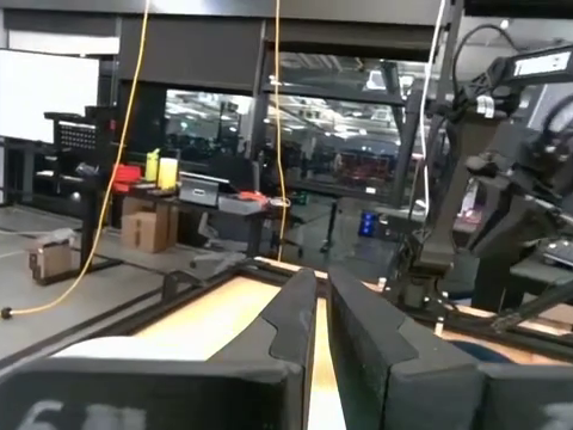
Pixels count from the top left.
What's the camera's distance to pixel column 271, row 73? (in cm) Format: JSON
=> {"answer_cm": 385.0}
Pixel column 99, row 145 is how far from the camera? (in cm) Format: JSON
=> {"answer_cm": 254.9}
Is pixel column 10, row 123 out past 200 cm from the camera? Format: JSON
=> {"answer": true}
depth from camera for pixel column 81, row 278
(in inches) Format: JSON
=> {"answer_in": 125.2}
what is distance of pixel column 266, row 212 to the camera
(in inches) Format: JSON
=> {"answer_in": 108.3}
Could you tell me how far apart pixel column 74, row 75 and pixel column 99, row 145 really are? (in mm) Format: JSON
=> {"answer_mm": 2062}
